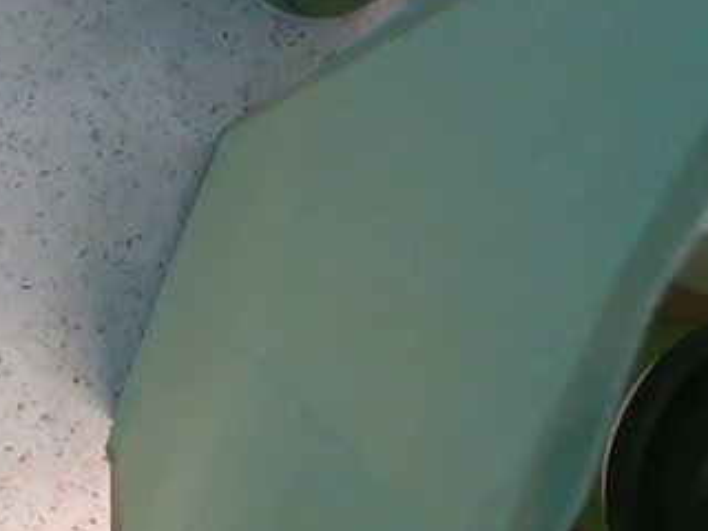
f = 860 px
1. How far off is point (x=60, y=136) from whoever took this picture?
11.6 in
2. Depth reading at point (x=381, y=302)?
3.3 in
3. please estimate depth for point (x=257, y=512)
3.7 in
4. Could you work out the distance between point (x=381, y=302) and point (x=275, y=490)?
1.0 in
